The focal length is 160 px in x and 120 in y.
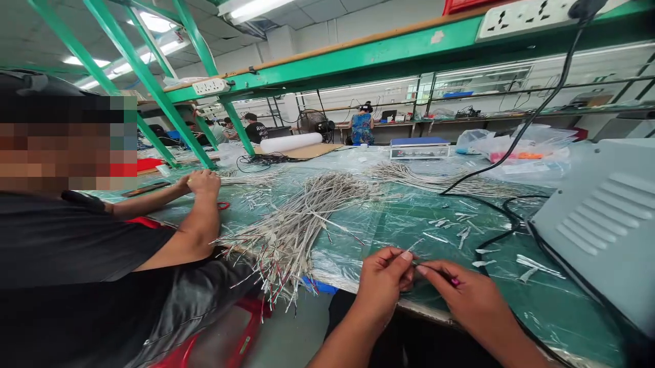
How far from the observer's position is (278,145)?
48.96 inches

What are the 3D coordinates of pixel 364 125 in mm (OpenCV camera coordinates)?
(523, -1239, 2529)

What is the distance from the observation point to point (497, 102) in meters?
2.406

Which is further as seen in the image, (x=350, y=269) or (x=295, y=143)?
(x=295, y=143)

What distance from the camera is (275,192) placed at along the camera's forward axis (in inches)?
25.52

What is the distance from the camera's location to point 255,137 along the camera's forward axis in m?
3.366

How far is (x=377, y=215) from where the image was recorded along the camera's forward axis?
1.497ft

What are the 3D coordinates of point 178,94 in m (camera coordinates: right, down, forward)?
(-0.679, -0.542, 0.722)

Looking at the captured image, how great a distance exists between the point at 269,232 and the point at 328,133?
1.611 metres

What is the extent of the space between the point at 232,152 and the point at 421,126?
11.178 ft

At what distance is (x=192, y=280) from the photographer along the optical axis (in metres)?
0.458

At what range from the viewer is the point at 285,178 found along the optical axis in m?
0.791

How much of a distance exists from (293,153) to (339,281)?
113.5 centimetres

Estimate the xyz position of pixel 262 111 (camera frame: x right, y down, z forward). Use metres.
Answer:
(-1.663, -2.409, 3.963)

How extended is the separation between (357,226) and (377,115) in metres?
3.221

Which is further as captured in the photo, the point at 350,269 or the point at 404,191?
the point at 404,191

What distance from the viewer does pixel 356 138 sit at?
2685 millimetres

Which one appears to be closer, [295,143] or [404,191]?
[404,191]

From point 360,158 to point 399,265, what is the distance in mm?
825

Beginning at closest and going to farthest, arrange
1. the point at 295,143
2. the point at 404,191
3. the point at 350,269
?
the point at 350,269
the point at 404,191
the point at 295,143

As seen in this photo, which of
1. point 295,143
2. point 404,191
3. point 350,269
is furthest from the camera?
point 295,143

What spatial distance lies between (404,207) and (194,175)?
66.9 cm

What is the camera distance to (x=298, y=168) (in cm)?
92.8
